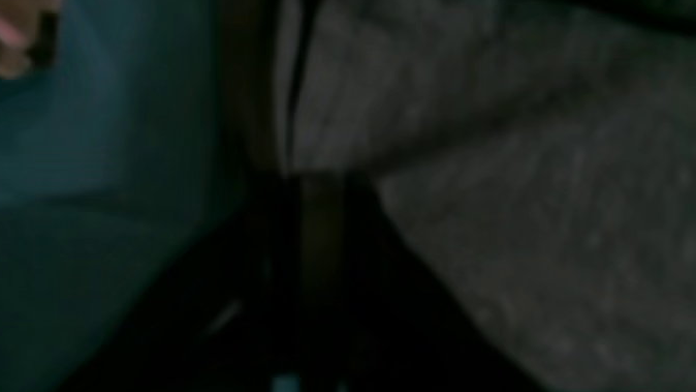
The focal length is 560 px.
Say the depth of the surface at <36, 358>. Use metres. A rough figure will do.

Approx. 0.10 m

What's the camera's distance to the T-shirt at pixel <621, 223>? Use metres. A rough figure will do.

Approx. 0.13 m

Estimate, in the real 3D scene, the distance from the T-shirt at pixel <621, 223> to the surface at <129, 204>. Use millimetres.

Approx. 103 mm

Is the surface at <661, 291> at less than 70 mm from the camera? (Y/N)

N

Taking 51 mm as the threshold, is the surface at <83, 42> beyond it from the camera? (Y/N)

Y

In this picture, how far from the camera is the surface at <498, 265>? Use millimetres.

Approx. 119 mm

